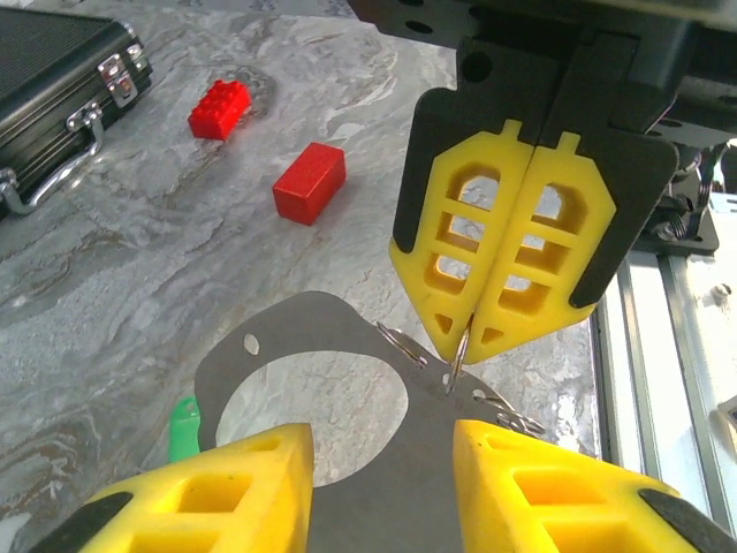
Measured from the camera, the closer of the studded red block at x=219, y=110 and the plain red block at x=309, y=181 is the plain red block.
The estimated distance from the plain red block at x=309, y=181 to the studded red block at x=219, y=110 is six inches.
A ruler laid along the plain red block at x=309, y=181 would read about three inches.
